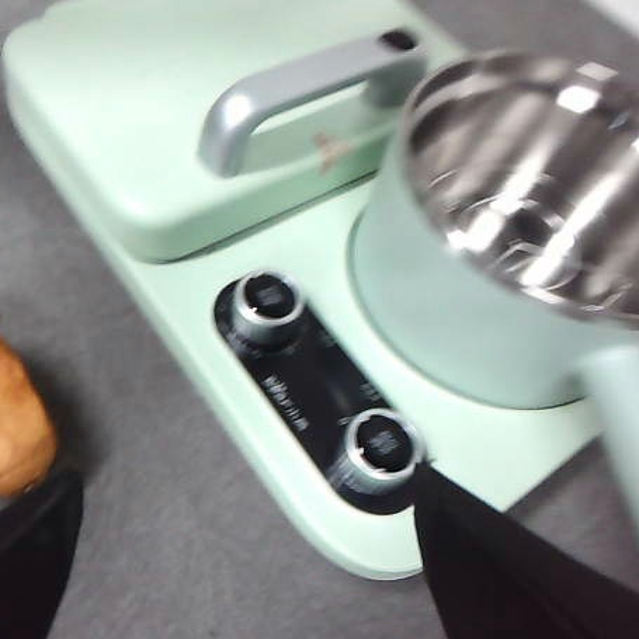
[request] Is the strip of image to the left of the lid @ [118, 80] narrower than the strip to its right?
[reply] Yes
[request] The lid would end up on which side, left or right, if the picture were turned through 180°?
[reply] Right
